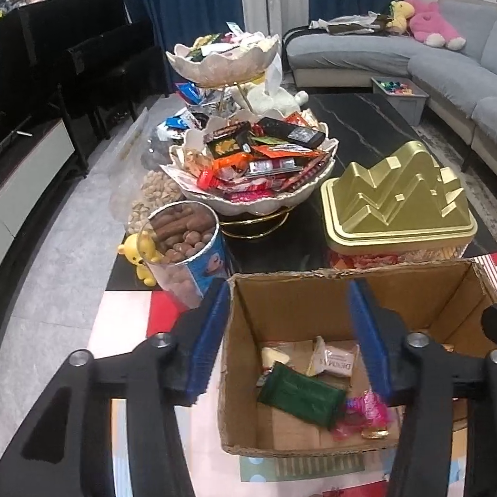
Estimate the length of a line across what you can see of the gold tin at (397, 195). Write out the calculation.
True span ≈ 11.7 cm
Edges: (392, 154), (404, 252)
Apparent span = √((404 - 392)² + (252 - 154)²) = 99 px
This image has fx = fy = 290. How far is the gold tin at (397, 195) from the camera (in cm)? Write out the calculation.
Depth = focal length · true span / apparent span = 290 · 11.7 / 99 = 34.3 cm
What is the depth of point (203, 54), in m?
0.41
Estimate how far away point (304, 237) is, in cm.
47.5
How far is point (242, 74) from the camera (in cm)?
41.9
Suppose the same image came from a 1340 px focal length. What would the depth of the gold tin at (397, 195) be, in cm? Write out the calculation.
Depth = focal length · true span / apparent span = 1340 · 11.7 / 99 = 158.4 cm
